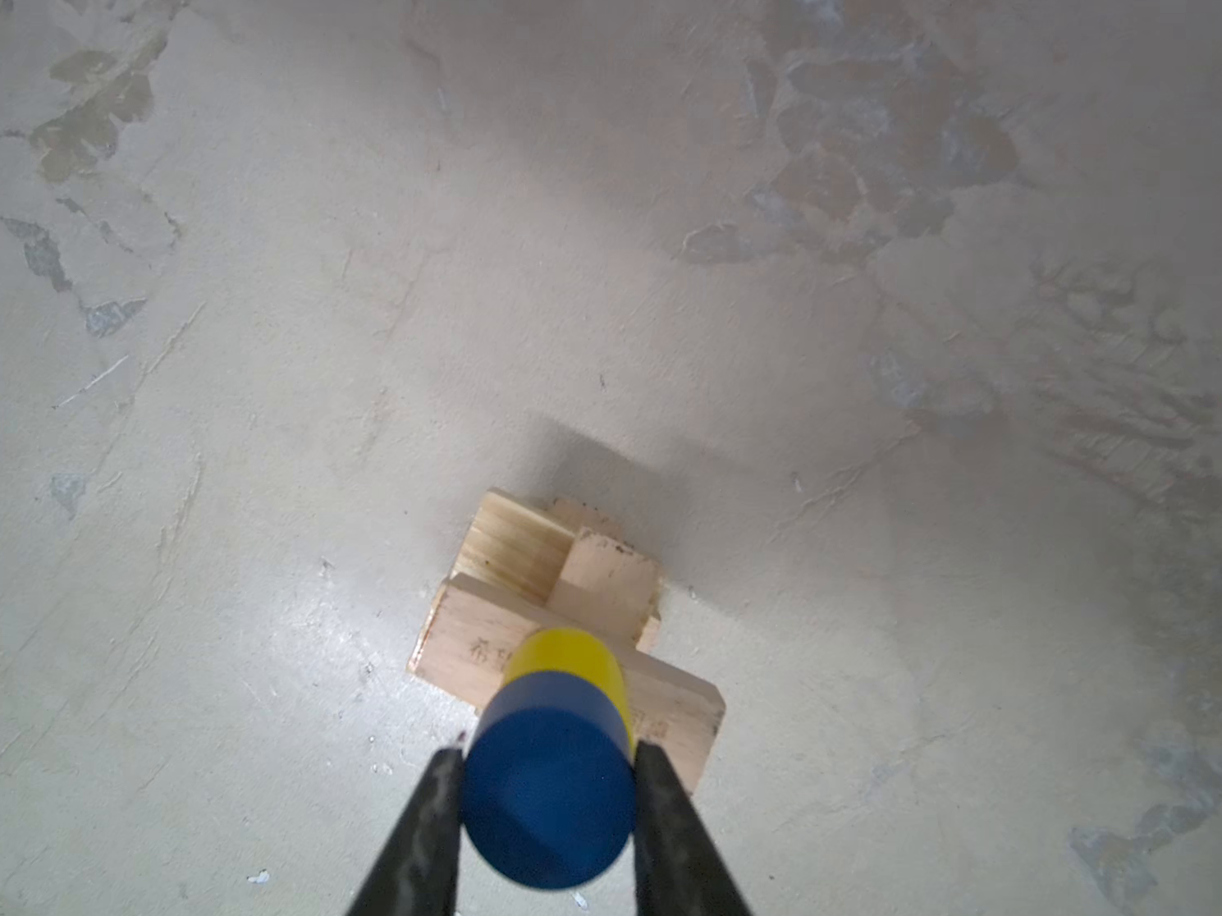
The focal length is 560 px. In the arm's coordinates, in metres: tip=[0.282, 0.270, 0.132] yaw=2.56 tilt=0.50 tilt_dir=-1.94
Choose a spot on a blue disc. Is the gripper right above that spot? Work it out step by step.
Blue disc: pixel (546, 805)
Going straight down, the gripper lands at: (541, 788)
Gap right in the image ≈ 0.001 m
Gap up in the image ≈ -0.001 m
Image right, in the arm's axes = (cos(yaw), sin(yaw)) = (cos(2.56), sin(2.56)) = (-0.836, 0.549)
Image up, in the arm's axes = (-sin(yaw), cos(yaw)) = (-0.549, -0.836)
Move = gap right * image right + gap up * image up = 0.001 * (-0.836, 0.549) + (-0.001) * (-0.549, -0.836) = (0.000, 0.001) m
Goal = tip + move = (0.282, 0.270) + (0.000, 0.001) = (0.282, 0.271) m
Distance to move = sqrt(0.000^2 + 0.001^2) = 0.001 m
Lined up (within 0.02 m)? 0.001 < 0.02, so yes
